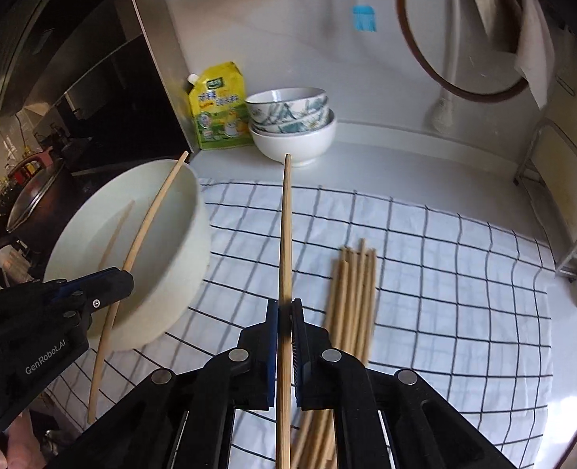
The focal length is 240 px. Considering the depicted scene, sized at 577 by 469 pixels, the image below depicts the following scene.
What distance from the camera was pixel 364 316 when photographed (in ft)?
0.726

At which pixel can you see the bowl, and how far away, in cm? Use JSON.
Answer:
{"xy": [186, 274], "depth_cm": 22.1}

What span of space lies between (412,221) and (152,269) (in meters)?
0.325

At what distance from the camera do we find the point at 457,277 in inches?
9.11

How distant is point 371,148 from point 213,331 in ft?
1.269

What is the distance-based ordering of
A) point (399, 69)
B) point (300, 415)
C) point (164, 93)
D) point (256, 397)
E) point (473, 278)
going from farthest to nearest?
point (164, 93), point (399, 69), point (473, 278), point (300, 415), point (256, 397)

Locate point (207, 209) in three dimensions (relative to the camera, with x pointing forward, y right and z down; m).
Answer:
(0.352, -0.121, -0.039)

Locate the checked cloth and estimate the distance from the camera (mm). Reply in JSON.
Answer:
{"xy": [439, 278], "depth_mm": 235}

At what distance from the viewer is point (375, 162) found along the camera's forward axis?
0.380 m

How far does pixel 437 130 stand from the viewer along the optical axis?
346 mm

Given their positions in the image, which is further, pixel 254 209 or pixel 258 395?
pixel 254 209

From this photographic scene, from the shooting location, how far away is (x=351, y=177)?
361mm

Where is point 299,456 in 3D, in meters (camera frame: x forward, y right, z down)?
(0.144, 0.011, 0.189)

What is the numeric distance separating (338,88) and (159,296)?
0.402 metres

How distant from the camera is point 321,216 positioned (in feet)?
1.002

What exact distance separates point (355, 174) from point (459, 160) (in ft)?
0.721

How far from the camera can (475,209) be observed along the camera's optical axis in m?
0.293

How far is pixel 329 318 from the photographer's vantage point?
22.5cm
